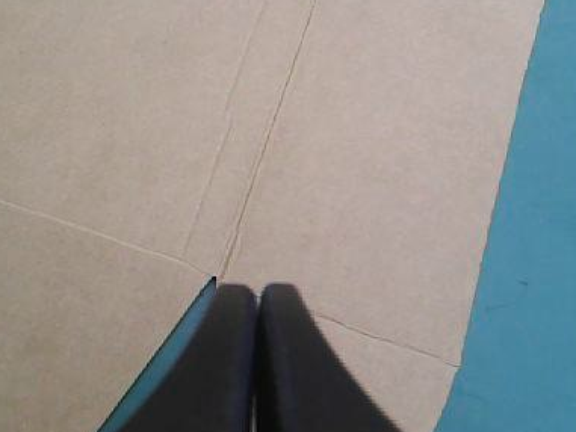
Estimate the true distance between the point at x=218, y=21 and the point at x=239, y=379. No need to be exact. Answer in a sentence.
They're about 10 inches apart.
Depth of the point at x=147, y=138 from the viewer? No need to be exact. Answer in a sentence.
The depth is 12 inches.
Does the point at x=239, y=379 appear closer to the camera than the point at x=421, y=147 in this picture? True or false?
true
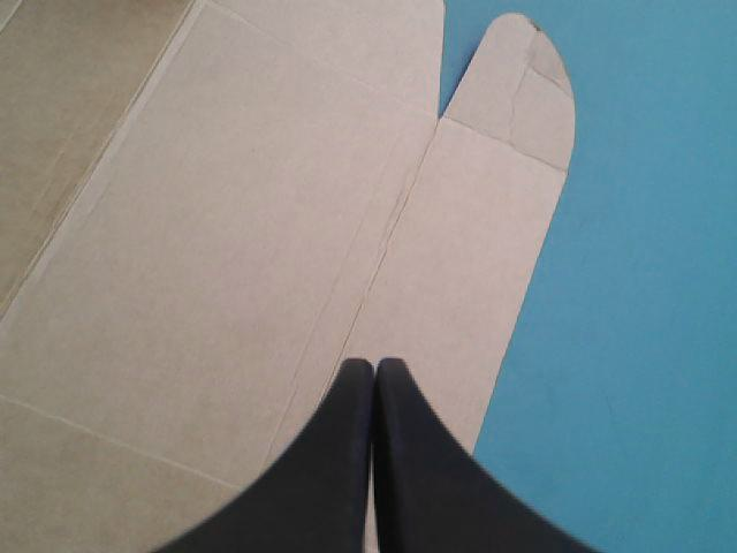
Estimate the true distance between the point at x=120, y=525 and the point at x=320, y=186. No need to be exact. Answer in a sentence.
They're about 9 inches apart.
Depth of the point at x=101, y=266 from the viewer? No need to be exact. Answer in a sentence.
The depth is 13 inches.
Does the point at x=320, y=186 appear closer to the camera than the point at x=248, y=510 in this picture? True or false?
false
